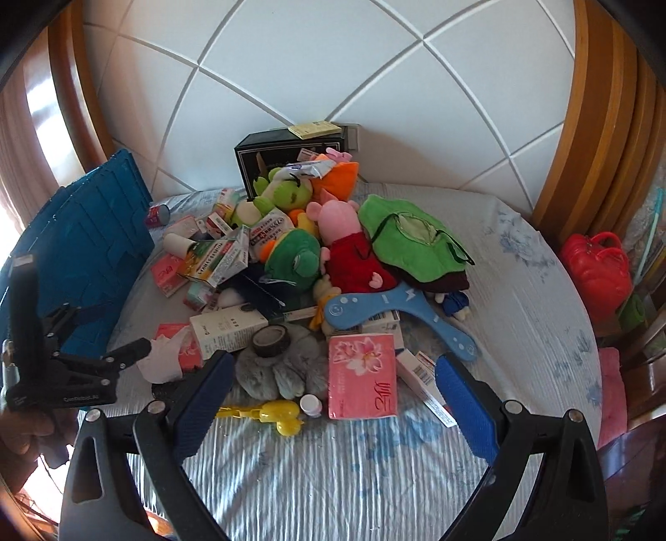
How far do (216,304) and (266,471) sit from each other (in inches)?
11.80

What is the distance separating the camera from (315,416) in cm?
32.6

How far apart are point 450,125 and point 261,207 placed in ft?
1.785

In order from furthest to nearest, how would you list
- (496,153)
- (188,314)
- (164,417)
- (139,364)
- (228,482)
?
(496,153) → (188,314) → (139,364) → (228,482) → (164,417)

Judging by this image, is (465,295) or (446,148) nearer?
(465,295)

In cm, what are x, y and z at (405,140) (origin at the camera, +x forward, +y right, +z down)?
(61.4, 20.1, -39.2)

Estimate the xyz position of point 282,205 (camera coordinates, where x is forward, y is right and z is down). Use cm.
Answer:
(47.3, -9.7, -14.8)

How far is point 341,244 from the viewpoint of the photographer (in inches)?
16.44

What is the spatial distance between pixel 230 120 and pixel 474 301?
0.784 m

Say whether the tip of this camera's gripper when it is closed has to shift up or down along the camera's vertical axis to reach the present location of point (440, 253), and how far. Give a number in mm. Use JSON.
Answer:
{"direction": "up", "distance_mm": 87}

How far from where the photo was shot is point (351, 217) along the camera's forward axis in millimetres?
425

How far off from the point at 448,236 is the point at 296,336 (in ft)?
1.086

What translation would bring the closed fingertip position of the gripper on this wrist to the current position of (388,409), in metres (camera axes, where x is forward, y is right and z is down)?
(0.163, 0.070, 0.125)

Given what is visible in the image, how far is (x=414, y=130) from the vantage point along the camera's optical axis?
1.911 ft

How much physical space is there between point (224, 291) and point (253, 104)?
20.88 inches

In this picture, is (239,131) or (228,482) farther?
(239,131)

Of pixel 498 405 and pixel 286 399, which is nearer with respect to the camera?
pixel 498 405

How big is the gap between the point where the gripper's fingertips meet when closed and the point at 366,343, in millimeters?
217

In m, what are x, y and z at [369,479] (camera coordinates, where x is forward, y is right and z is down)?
(0.273, 0.051, 0.271)

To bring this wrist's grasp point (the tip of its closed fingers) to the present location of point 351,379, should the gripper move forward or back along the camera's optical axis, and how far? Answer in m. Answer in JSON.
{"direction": "forward", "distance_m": 0.187}

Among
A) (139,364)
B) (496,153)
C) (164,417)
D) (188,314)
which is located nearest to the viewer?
(164,417)

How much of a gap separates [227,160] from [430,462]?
913 millimetres

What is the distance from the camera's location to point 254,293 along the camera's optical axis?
0.410 meters

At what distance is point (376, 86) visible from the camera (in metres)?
0.502

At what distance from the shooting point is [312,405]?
0.306 m

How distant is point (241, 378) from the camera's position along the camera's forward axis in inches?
12.87

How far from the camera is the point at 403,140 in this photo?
0.613 metres
